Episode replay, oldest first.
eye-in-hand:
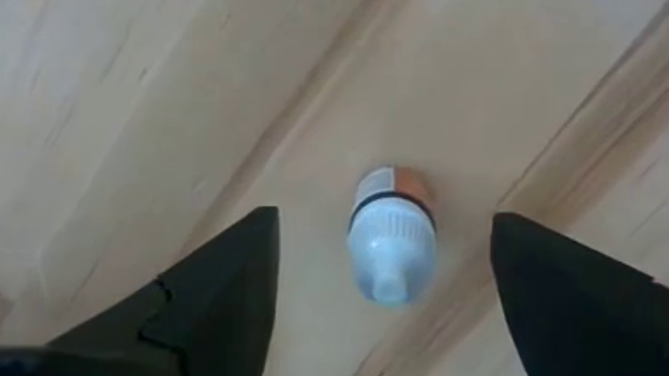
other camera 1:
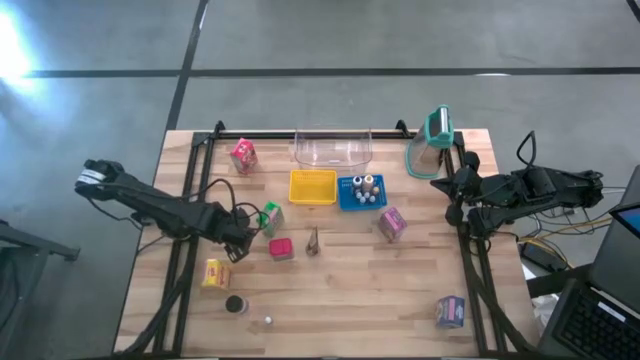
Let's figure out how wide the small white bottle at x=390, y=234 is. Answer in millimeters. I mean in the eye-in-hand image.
18

